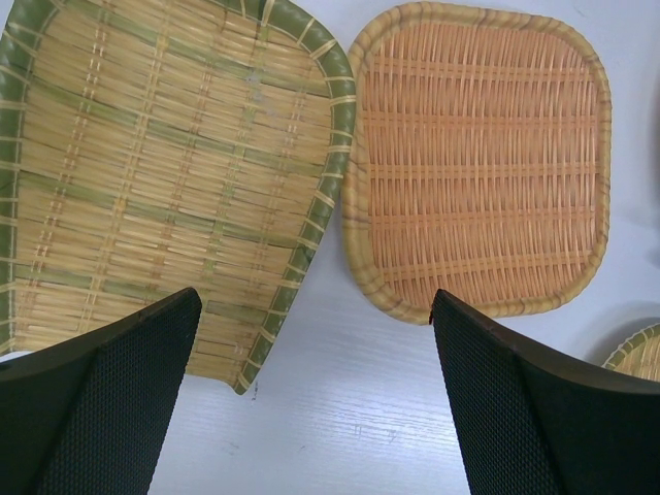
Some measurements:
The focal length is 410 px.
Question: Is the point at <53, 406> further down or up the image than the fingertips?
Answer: down

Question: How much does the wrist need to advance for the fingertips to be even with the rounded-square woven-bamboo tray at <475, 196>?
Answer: 11.7 centimeters

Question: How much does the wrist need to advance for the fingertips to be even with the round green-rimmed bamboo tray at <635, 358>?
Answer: 5.4 centimeters

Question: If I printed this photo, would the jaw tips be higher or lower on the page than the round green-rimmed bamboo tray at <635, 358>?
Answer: higher

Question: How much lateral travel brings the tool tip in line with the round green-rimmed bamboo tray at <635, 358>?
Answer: 24.4 centimeters right

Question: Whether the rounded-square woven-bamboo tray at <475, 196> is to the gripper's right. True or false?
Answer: true

